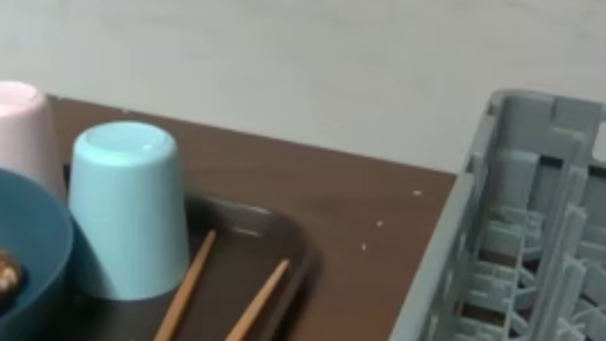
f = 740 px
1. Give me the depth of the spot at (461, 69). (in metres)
0.593
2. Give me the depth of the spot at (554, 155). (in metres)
0.501
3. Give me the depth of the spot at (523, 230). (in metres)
0.501
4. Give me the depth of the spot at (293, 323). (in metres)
0.410
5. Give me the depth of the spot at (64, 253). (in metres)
0.373
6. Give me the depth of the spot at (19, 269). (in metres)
0.396
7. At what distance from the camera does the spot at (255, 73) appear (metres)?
0.641
